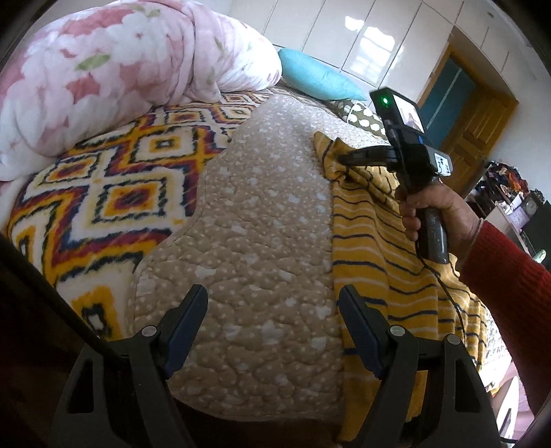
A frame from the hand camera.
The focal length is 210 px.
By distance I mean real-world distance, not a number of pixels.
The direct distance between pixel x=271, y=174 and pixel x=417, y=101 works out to 3116mm.
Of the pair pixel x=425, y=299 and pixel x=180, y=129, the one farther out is pixel x=180, y=129.
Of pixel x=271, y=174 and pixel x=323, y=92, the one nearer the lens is pixel x=271, y=174.
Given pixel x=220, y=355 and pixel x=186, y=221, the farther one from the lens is pixel x=186, y=221.
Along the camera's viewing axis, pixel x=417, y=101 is 2003mm out.
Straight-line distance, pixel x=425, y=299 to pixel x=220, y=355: 213mm.
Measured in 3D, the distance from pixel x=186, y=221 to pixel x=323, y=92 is 827mm.
